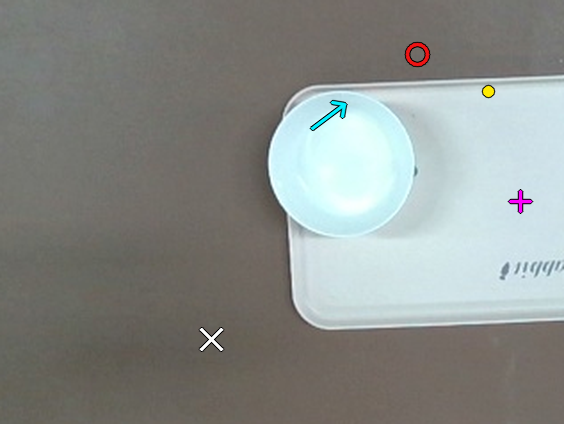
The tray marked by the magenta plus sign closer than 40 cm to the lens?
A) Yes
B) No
B

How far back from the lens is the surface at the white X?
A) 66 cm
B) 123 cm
A

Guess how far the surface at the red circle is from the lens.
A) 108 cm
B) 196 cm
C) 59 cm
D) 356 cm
C

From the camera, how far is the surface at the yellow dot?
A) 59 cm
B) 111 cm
A

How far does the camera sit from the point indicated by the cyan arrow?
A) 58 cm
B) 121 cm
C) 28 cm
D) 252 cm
A

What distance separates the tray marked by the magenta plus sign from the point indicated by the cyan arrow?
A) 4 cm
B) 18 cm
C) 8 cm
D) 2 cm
B

